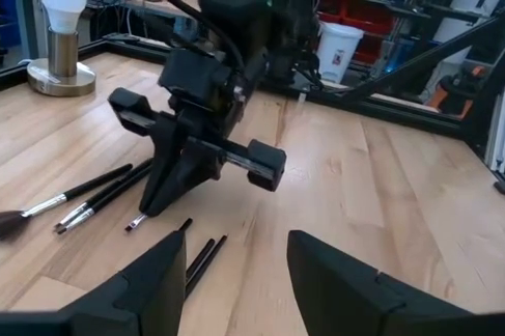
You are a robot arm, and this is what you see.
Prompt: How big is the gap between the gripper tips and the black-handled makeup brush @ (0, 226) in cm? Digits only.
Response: 23.1

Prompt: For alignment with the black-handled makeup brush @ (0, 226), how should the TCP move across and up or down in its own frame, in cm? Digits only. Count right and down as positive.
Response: [-17.4, 6.1]

